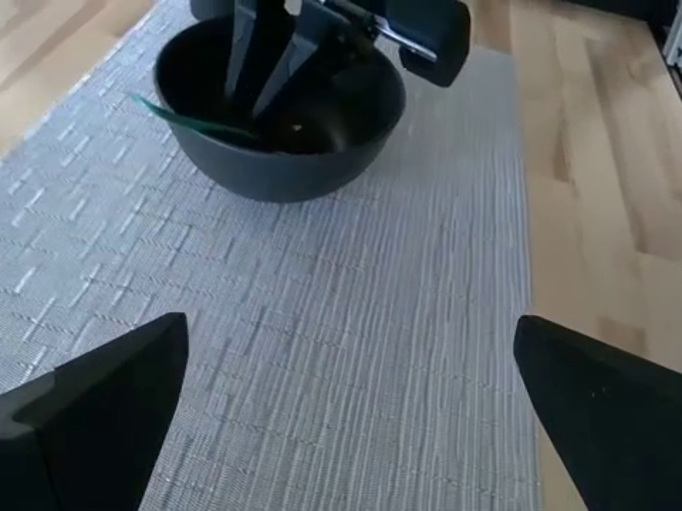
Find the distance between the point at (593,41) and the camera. Roughly 0.556 meters.
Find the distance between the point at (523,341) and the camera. Roughly 0.107 meters.
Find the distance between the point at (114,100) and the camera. Roughly 0.352 meters.
